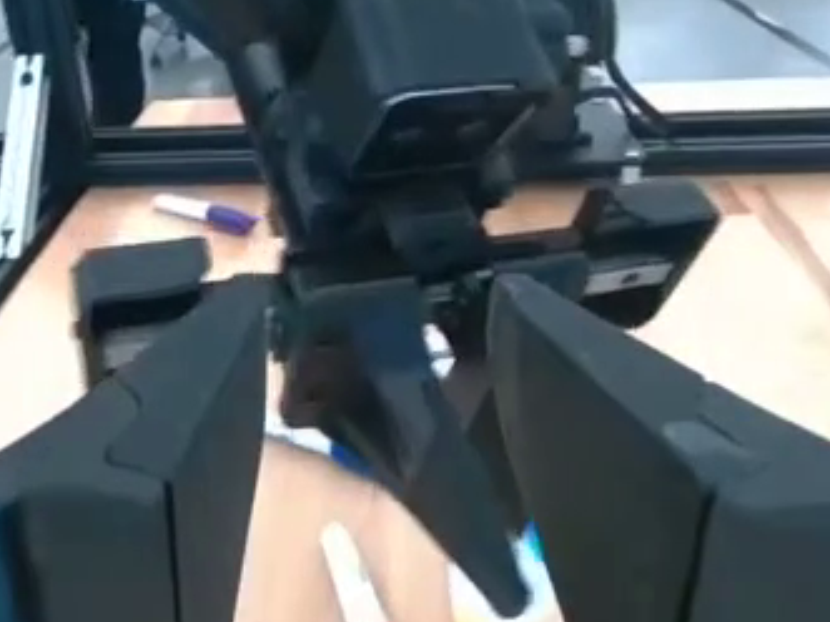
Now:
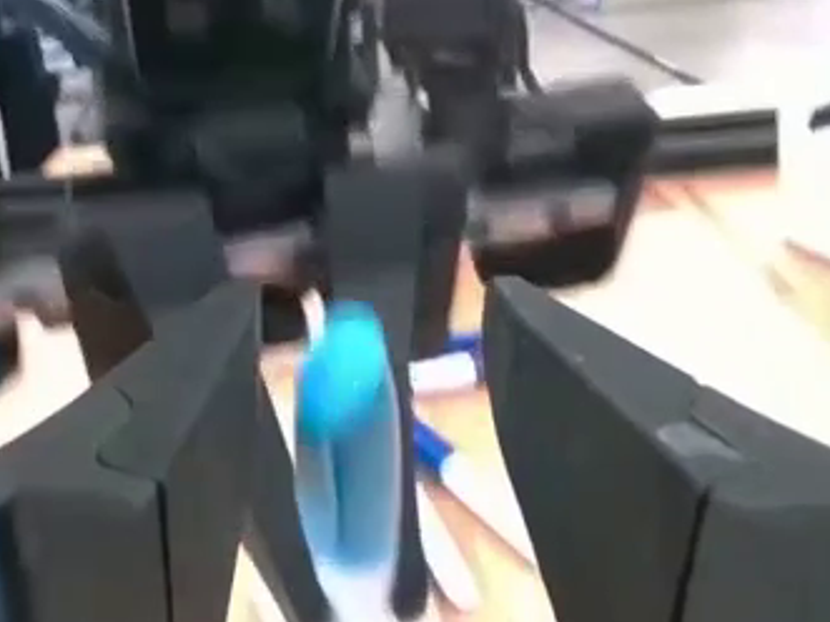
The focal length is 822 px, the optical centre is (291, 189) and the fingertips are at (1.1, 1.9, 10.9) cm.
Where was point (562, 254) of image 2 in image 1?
[621, 300]
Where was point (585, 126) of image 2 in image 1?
[661, 223]
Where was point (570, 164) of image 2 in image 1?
[644, 242]
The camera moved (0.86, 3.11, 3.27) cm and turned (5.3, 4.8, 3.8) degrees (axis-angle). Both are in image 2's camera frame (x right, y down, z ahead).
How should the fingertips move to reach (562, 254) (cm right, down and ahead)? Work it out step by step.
In image 1: (621, 300)
Lens distortion: small
Without the rotation = (621, 300) rotated by (-5.3, -4.8, -3.8) degrees = (557, 354)
Parallax in y = 354 - 254 = 100 px
Pixels from centre = 354 - 189 = 165 px
Depth = (focal length * move down - pixels from centre * move ahead) / parallax = (822 * 3.11 - 165 * 3.27) / 100 = (2556.42 - 539.55) / 100 = 2016.87 / 100 = 20.2 cm
Right of the camera = (x - centre x) * depth / focal length = (562 - 291) * 20.2 / 822 = 6.7 cm
Down from the camera = (y - centre y) * depth / focal length = (254 - 189) * 20.2 / 822 = 1.6 cm
Offset = (right, down, depth) - fingertips = (6.7, 1.6, 20.2) - (1.1, 1.9, 10.9) = (5.6, -0.3, 9.3) cm
Between the fingers? no
